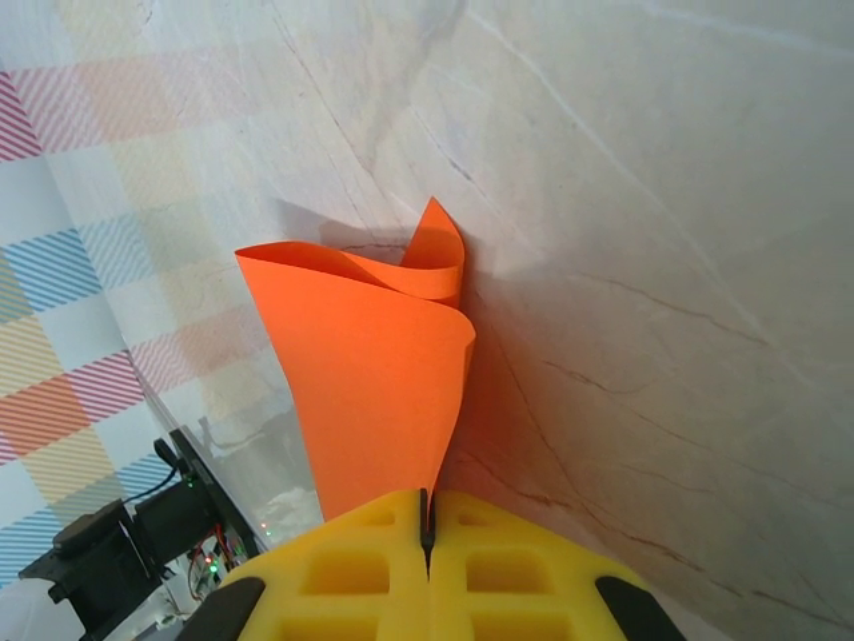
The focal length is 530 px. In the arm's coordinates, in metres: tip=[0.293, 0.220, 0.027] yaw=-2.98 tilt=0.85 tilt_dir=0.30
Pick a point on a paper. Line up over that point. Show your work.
Paper: at (371, 339)
Spot straight below the gripper: (502, 464)
Error right in the image ≈ -0.034 m
Error up in the image ≈ 0.017 m
Image right, in the arm's axes = (cos(yaw), sin(yaw)) = (cos(-2.98), sin(-2.98)) = (-0.987, -0.161)
Image up, in the arm's axes = (-sin(yaw), cos(yaw)) = (0.161, -0.987)
Move = error right * image right + error up * image up = -0.034 * (-0.987, -0.161) + 0.017 * (0.161, -0.987) = (0.036, -0.011) m
Goal = tip + move = (0.293, 0.220) + (0.036, -0.011) = (0.329, 0.209) m
Length of the move = sqrt(0.036^2 + (-0.011)^2) = 0.038 m
Lined up to begin with (within 0.02 m)? 0.038 >= 0.02, so no
